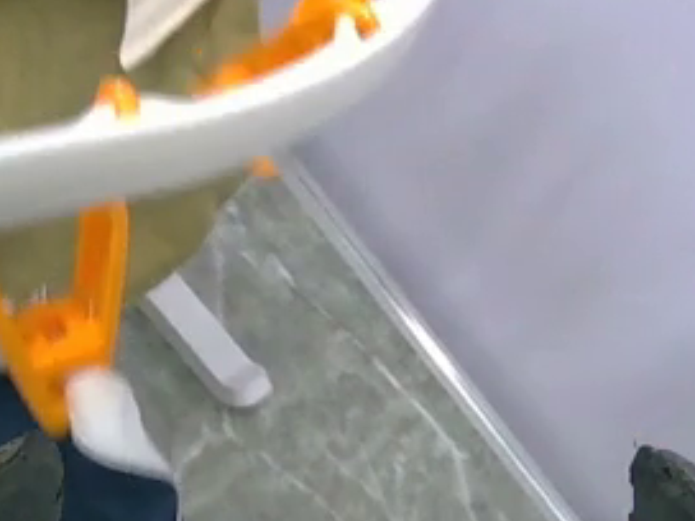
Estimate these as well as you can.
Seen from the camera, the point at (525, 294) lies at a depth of 0.776 meters.
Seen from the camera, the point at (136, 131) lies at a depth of 0.162 meters.
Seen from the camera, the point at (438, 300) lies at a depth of 0.830 meters.
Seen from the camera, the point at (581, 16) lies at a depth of 0.672 meters.
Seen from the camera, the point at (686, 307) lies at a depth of 0.688 meters.
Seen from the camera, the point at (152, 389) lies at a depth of 0.650 meters.
